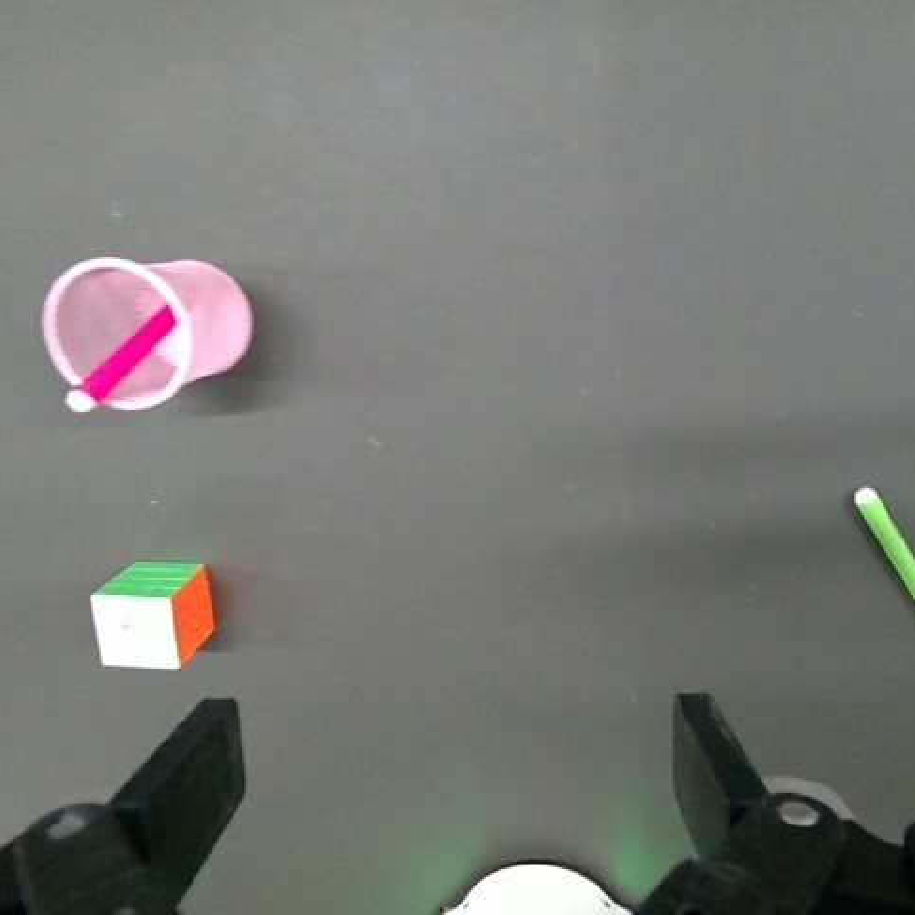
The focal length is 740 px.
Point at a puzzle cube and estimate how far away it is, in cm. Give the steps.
Position in the image: (153, 616)
Opposite edges: (153, 563), (153, 668)
Apparent span = 668 − 563 = 105 px
Physical span ≈ 8.1 cm
Depth = focal length × physical span / apparent span = 740 × 8.1 / 105 = 57.1 cm
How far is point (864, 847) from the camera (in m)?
0.105
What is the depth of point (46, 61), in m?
0.490
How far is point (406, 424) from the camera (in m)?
0.541
